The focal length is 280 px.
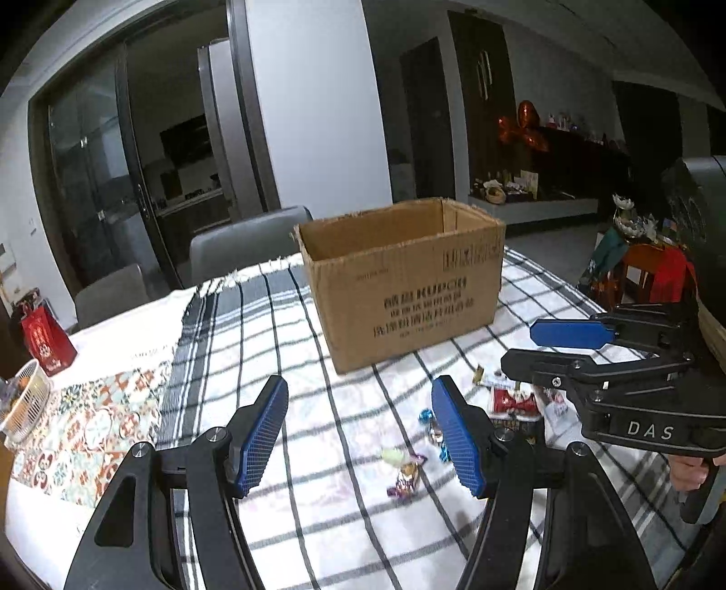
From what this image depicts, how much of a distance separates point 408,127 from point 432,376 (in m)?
3.630

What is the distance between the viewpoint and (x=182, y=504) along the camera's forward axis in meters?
0.197

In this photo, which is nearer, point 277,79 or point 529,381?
point 529,381

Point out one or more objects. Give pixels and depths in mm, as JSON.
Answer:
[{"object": "red-and-white packet", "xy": [511, 402], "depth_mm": 244}]

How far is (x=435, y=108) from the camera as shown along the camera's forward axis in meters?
2.321

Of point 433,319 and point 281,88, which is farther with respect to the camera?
point 281,88

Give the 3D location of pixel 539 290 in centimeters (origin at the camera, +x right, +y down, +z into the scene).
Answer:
(31.6, -3.2, 41.8)

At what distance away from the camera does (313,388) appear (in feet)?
1.073

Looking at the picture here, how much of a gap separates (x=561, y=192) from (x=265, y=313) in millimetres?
3316

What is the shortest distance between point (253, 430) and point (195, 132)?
148.52 inches

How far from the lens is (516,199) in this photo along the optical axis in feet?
6.835

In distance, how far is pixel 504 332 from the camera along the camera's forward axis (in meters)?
0.354

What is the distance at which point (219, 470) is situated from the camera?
0.062 m

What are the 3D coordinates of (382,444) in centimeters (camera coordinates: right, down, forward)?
(2.2, 13.5, 25.2)

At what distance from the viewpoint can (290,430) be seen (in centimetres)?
27.9

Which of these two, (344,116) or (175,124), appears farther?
(175,124)

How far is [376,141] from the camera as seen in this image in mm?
1265

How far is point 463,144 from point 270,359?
2.659 metres
